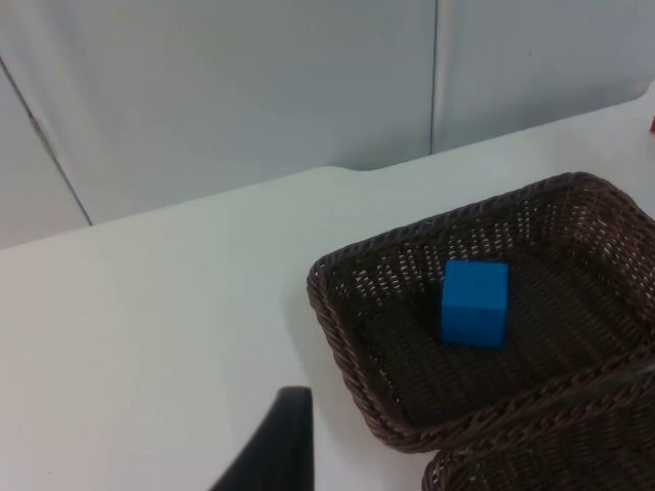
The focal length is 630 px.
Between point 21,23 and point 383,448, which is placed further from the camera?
point 21,23

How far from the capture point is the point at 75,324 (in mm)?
602

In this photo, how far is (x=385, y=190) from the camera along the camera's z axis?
685mm

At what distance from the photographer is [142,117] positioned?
0.614 metres

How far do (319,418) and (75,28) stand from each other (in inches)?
15.14

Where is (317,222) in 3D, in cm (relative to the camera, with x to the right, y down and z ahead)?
(-1.1, -2.4, 66.2)

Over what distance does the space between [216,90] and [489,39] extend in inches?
11.41

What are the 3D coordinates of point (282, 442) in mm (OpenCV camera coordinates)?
(-8, 35, 112)

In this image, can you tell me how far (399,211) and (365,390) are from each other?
0.261 metres

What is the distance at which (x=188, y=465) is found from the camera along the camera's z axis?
0.495 m

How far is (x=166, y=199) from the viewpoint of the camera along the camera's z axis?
27.33 inches

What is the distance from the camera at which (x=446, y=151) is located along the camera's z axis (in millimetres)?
719

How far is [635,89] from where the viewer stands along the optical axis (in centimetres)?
78.1

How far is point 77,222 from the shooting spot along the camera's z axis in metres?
0.682

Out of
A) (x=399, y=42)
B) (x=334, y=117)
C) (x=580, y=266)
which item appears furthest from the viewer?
(x=334, y=117)

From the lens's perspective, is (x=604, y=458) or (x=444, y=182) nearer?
(x=604, y=458)

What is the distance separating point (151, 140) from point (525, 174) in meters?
0.393

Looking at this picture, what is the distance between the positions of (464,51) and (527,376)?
35.2 cm

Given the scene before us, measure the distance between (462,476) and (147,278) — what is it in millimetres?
366

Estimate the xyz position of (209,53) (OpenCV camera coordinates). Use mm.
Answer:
(-109, -177, 588)

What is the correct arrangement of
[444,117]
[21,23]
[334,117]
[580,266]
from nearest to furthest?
[21,23], [580,266], [334,117], [444,117]

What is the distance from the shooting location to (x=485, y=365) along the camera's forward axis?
0.510 meters
